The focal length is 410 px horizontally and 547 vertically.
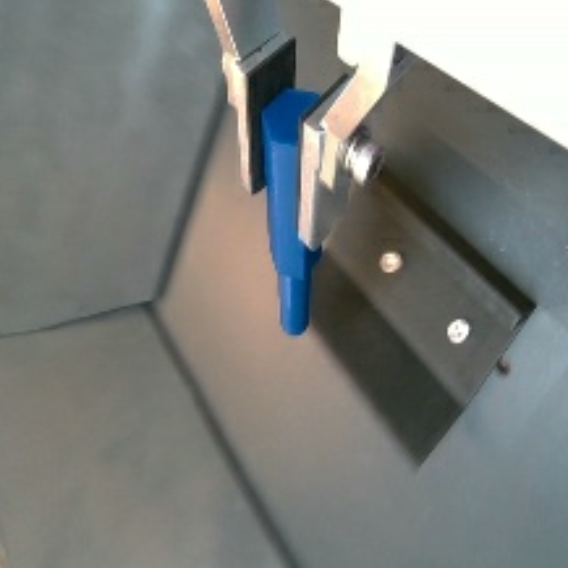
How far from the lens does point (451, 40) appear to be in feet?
0.23

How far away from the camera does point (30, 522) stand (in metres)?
0.36

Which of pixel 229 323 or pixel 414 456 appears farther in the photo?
pixel 229 323

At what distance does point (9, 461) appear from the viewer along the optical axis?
1.259ft

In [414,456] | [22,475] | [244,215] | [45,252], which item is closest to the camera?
[414,456]

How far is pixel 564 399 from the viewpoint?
0.708 ft

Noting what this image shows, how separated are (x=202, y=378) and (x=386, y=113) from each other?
246 mm

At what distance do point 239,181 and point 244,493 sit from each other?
8.04 inches

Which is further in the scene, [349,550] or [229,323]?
[229,323]

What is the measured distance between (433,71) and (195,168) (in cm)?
21.9

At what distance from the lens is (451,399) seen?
0.795 ft

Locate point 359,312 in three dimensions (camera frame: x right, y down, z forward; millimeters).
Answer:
(50, 14, 270)

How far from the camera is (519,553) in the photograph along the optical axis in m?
0.23

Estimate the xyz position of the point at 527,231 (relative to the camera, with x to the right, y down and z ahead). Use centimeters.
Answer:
(13.1, -2.1, 22.3)

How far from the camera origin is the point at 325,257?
0.29 meters

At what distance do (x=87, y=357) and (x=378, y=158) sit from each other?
0.40m

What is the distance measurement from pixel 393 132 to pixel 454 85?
0.04 meters

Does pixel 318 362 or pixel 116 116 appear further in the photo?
pixel 116 116

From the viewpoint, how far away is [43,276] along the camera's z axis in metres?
0.42

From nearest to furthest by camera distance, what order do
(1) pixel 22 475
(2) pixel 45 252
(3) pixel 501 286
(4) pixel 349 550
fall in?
(3) pixel 501 286 < (4) pixel 349 550 < (1) pixel 22 475 < (2) pixel 45 252

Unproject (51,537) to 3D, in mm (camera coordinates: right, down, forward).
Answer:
(-205, 168, 351)

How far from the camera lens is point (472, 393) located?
0.777ft

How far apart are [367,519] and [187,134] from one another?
0.28 meters
